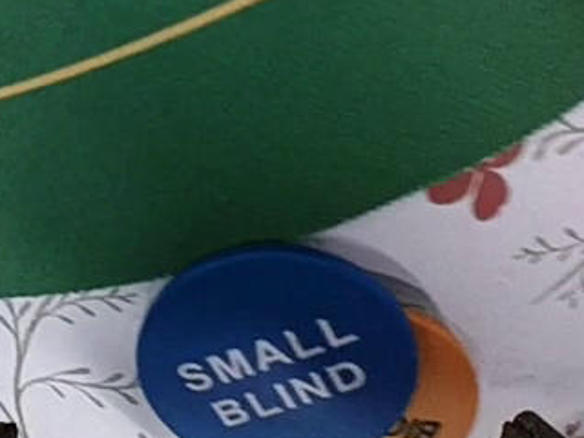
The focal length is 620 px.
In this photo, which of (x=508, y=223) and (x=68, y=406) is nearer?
(x=508, y=223)

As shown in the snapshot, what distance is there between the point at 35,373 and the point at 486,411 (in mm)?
89

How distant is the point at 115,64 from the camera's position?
0.086 metres

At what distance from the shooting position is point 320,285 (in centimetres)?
9.6

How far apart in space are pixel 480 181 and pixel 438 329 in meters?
0.027

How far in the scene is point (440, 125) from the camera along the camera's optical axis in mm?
88

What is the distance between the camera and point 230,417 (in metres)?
0.107

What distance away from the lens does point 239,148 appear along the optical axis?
3.59 inches

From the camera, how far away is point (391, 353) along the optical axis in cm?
10.1

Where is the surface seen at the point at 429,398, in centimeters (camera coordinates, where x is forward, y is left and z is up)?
(10.9, -2.5, -3.3)

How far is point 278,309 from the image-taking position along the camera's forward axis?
0.320 feet

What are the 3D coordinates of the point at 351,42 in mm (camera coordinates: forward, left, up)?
(84, -8, 24)

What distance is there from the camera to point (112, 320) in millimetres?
109

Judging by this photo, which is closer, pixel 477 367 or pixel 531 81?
pixel 531 81

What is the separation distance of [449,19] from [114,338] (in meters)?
0.080

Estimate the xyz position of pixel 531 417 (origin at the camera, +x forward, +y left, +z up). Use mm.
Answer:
(94, -39, -33)

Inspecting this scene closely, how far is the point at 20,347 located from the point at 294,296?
0.190ft

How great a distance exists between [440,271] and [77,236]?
6.0 cm

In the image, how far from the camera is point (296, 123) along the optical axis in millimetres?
89

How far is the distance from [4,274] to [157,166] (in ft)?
0.123
